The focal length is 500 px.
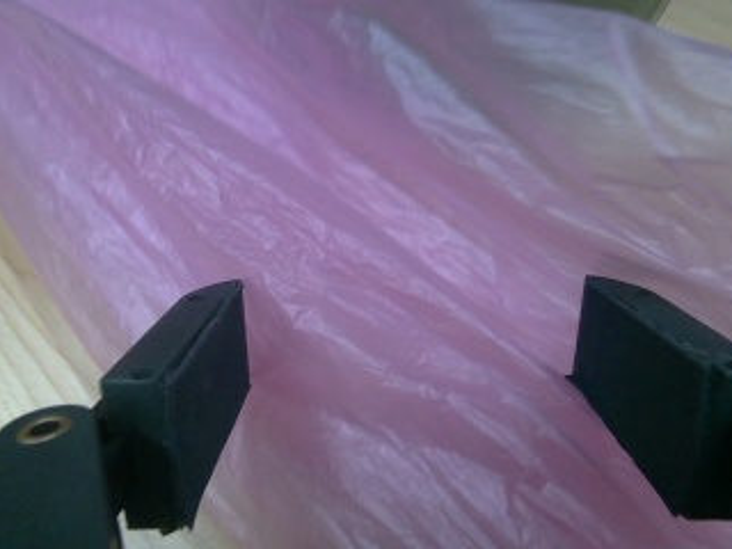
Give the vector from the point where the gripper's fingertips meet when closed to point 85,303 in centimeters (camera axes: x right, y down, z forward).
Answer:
(-7.7, 0.0, 0.6)

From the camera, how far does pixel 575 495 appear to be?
89 millimetres

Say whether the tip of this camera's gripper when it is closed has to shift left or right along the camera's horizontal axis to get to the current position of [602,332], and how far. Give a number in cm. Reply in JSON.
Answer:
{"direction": "right", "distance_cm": 3.4}

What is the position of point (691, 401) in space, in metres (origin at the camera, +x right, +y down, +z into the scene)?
(0.046, 0.018, 0.069)

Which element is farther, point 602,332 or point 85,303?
point 85,303

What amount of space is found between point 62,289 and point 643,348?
0.132 m

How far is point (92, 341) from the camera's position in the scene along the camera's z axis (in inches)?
4.73

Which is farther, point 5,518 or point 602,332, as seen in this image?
point 602,332

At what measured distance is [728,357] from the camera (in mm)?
68

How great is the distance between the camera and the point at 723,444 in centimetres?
6.7

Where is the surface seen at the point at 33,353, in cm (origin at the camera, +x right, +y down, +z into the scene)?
(-8.3, 2.0, 12.5)

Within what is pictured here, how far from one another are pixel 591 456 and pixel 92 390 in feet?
0.366

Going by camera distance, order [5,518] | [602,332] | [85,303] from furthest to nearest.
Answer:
[85,303] → [602,332] → [5,518]

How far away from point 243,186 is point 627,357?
106 millimetres

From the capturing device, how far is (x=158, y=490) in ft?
0.217

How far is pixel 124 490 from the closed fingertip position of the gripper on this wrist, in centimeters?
6.7

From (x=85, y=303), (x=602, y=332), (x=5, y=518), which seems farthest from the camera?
(x=85, y=303)

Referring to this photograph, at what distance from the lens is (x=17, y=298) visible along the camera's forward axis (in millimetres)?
133

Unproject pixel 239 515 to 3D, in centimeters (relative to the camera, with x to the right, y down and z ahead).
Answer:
(-2.5, 4.9, 10.0)

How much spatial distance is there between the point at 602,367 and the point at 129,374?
80 millimetres

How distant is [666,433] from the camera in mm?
74

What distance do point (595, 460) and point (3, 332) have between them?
0.141m

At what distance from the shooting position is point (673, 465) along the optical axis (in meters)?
0.073

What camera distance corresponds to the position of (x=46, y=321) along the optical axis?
129mm
